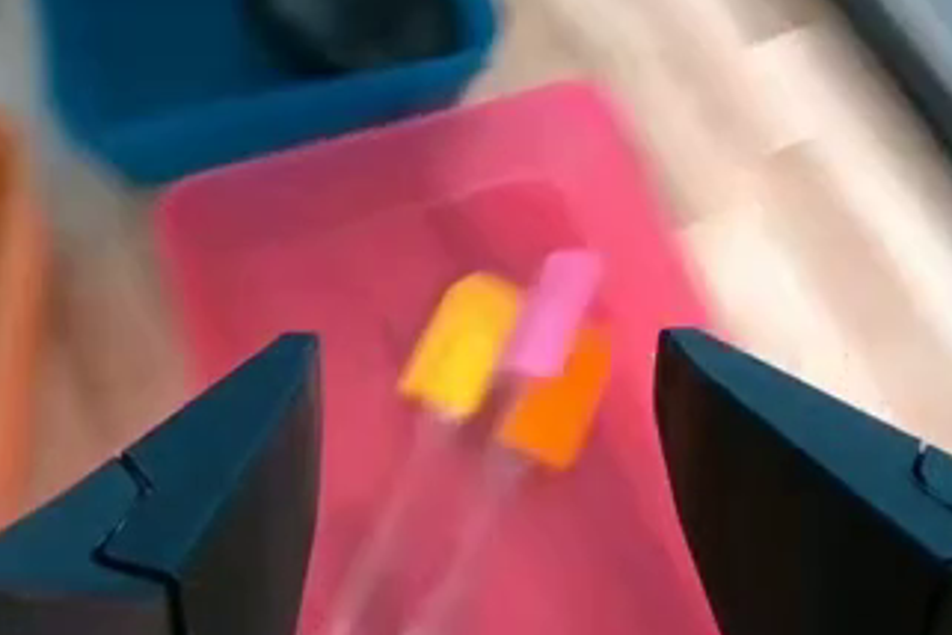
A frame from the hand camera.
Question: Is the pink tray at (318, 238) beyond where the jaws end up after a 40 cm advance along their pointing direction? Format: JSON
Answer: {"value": false}

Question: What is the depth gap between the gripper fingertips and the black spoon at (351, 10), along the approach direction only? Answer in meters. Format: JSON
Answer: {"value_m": 0.345}

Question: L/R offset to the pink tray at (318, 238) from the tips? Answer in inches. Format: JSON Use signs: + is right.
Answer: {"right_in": -2.1}

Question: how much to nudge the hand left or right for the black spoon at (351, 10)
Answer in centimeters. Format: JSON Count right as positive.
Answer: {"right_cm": -4.1}

